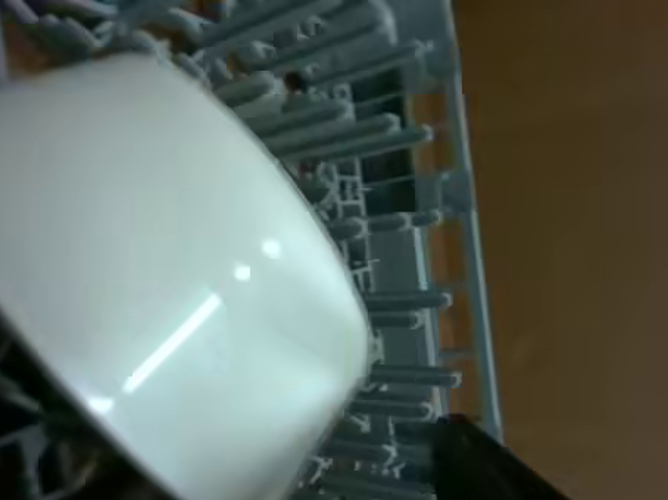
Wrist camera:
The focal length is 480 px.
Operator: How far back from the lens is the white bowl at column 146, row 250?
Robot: 7.5 centimetres
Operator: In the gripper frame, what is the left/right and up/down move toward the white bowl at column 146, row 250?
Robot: left: 2.6 centimetres, up: 4.2 centimetres
